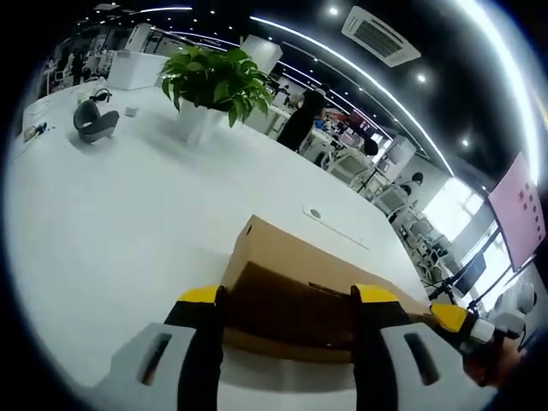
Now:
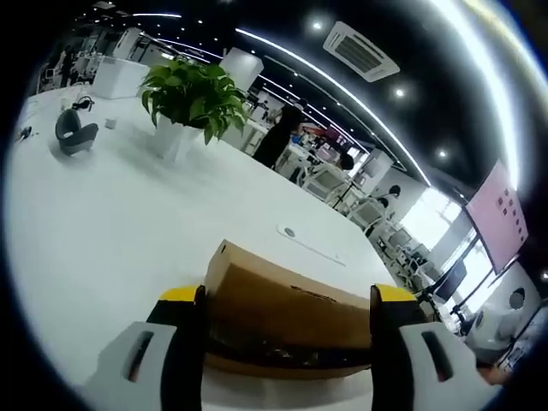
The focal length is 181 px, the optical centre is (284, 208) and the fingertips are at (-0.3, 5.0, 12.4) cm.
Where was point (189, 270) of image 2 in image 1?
[215, 248]
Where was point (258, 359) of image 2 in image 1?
[277, 339]
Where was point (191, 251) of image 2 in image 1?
[217, 229]
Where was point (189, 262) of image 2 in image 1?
[215, 240]
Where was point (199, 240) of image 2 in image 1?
[225, 218]
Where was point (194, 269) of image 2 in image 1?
[221, 246]
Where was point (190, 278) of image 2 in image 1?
[216, 256]
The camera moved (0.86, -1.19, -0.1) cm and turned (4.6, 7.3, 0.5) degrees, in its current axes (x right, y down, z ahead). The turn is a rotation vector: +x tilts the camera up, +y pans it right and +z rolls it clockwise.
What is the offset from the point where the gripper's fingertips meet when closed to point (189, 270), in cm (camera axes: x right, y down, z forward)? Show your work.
In image 1: (215, 248)
Lens distortion: too large to triangulate
Depth by eye ≈ 25.3 cm
Right of the camera ≈ -15.3 cm
Down from the camera ≈ 10.0 cm
From the fingertips = (right, down, depth) − fingertips = (-15.3, 10.0, 25.3) − (-0.3, 5.0, 12.4) = (-15.0, 5.0, 12.9) cm
Between the fingers? no
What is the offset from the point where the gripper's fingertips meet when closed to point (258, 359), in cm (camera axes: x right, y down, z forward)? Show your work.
In image 1: (277, 339)
Lens distortion: too large to triangulate
Depth by eye ≈ 13.4 cm
Right of the camera ≈ -2.6 cm
Down from the camera ≈ 15.3 cm
From the fingertips = (right, down, depth) − fingertips = (-2.6, 15.3, 13.4) − (-0.3, 5.0, 12.4) = (-2.3, 10.3, 1.0) cm
Between the fingers? no
